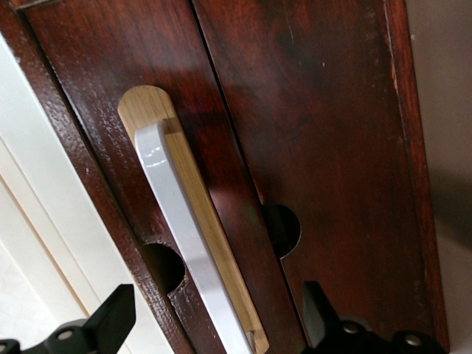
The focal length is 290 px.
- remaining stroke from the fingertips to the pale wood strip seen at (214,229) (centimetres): 2.2
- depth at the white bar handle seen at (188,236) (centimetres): 14.8
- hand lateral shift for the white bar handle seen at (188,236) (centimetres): left: 1.4
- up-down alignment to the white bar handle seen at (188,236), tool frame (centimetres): up: 2.6
